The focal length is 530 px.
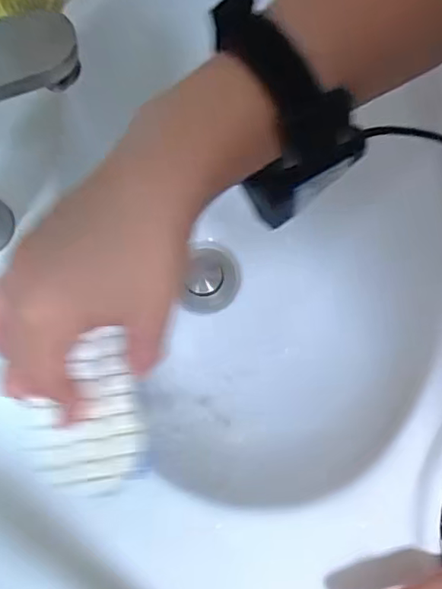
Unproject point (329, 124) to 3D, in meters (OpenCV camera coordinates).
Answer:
(0.051, -0.073, 0.251)

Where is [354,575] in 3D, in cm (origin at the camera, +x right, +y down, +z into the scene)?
(8.1, 17.1, 29.1)

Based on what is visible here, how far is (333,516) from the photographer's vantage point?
31.1cm

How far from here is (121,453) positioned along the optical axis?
0.279 m

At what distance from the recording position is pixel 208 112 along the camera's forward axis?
0.817 feet

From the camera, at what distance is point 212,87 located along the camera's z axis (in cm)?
24.5

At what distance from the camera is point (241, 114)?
24.5cm

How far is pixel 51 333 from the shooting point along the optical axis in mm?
247

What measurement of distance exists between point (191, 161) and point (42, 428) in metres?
0.155

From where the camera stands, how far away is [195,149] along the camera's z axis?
256mm

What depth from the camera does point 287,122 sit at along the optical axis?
247 mm

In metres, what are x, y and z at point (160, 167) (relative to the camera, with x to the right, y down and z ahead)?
(-0.024, -0.054, 0.260)

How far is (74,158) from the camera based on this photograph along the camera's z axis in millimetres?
457
